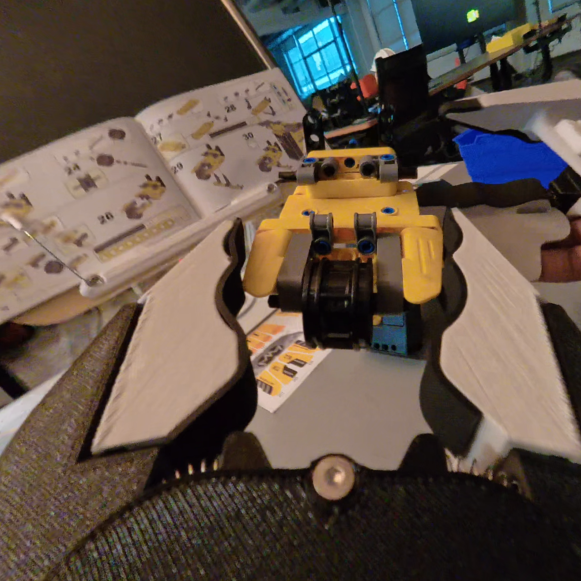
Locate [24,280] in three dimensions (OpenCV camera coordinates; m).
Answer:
(-0.223, -0.013, 0.342)

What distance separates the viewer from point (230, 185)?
1.268 ft

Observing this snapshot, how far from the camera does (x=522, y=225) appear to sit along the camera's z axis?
0.559 ft

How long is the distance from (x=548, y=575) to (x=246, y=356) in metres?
0.058

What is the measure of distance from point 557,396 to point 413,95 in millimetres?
2359

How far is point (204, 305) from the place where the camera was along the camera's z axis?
0.093m

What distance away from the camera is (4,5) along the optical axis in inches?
13.97

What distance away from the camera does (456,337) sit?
0.253ft

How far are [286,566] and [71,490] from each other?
0.036 m

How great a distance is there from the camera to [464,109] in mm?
125

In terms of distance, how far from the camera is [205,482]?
5.7 centimetres

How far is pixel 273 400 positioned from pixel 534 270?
0.231m

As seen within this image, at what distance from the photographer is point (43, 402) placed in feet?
0.249

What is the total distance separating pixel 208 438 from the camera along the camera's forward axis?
72 millimetres

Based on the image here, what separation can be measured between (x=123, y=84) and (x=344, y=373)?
0.363 m

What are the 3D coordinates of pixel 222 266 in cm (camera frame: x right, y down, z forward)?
(-1.8, -0.8, 10.6)

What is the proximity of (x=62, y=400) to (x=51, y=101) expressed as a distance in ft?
1.290

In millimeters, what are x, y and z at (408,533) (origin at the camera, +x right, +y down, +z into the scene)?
(16, 31, 48)
